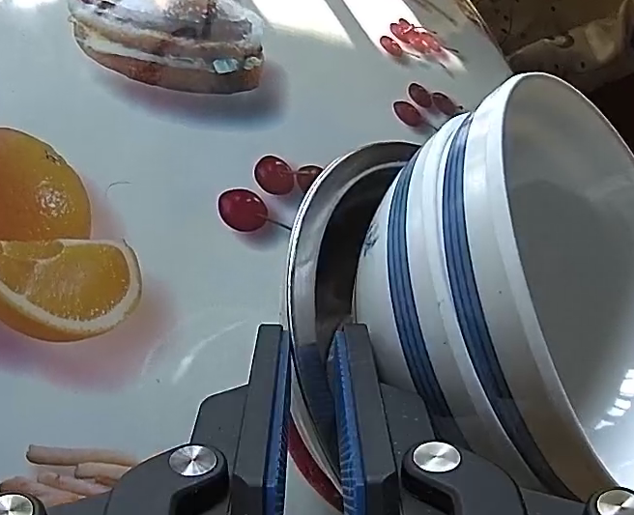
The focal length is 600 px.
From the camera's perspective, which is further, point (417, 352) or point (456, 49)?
point (456, 49)

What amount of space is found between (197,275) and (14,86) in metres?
0.09

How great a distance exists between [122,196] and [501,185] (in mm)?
131

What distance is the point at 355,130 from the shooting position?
11.07 inches

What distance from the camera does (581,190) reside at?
0.16 meters

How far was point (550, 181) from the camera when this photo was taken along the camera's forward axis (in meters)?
0.15

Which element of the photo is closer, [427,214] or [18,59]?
[427,214]

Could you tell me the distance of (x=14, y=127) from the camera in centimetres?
17.5

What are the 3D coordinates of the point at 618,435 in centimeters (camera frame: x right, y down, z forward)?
(8.6, 5.3, 14.9)

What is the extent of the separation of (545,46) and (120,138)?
1.902 feet

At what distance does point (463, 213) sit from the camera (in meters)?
0.10

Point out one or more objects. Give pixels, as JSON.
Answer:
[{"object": "bowls", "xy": [543, 279]}]

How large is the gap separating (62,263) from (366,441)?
11.8 cm

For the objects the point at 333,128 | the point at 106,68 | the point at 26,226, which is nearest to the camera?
the point at 26,226

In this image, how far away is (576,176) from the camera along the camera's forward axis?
6.18 inches

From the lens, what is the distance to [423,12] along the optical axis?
401mm

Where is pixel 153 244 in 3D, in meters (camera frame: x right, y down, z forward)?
(-0.053, -0.004, 0.189)

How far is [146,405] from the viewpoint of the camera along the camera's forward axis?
163 millimetres
